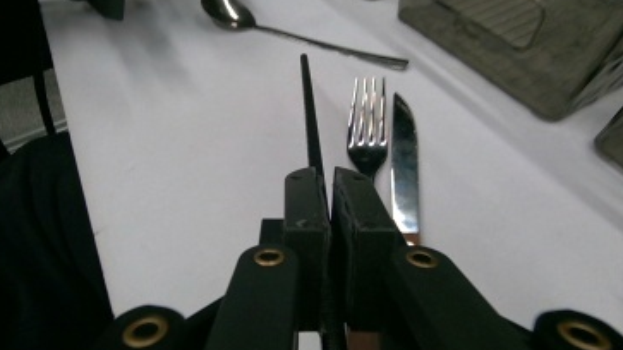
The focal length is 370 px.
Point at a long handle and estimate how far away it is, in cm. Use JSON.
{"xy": [393, 62], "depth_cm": 26.9}
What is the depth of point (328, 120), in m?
0.24
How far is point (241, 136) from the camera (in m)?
0.24
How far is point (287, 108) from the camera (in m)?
0.25
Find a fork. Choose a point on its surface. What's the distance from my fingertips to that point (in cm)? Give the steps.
Where the fingertips would meet: at (315, 191), depth ≈ 11.2 cm
Fork: at (366, 124), depth ≈ 23.6 cm
Ahead = object depth - fingertip depth = 23.6 - 11.2 = 12.4 cm
Right of the fingertips ≈ 4.2 cm
Down from the fingertips ≈ -3.5 cm
Total distance = √(ahead² + right² + down²) = √(12.4² + 4.2² + (-3.5)²) = 13.6 cm
